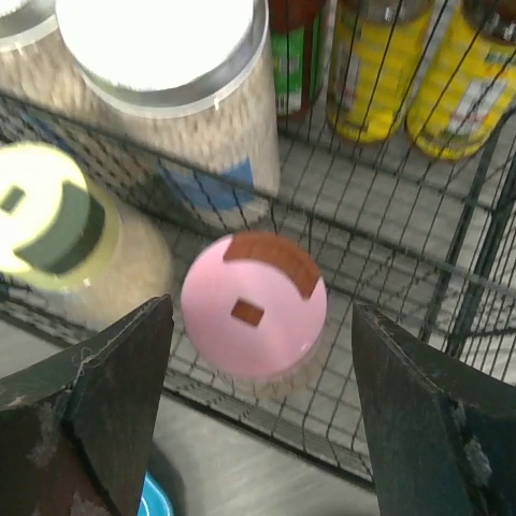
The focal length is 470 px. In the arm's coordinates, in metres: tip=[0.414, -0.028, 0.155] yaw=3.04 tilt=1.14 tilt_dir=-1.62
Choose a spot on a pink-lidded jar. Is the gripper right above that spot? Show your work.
Pink-lidded jar: at (254, 304)
Spot straight below the gripper: (259, 312)
Error right in the picture ≈ -0.001 m
Error up in the picture ≈ 0.001 m
Picture right, in the arm's axes = (cos(yaw), sin(yaw)) = (cos(3.04), sin(3.04)) = (-0.995, 0.101)
Picture up, in the arm's axes = (-sin(yaw), cos(yaw)) = (-0.101, -0.995)
Move = error right · picture right + error up · picture up = -0.001 · (-0.995, 0.101) + 0.001 · (-0.101, -0.995) = (0.001, -0.001) m
New position = tip + move = (0.414, -0.028) + (0.001, -0.001) = (0.415, -0.029) m
Length of the move = √(0.001² + (-0.001)²) = 0.001 m
Lined up (within 0.02 m)? 0.001 < 0.02, so yes
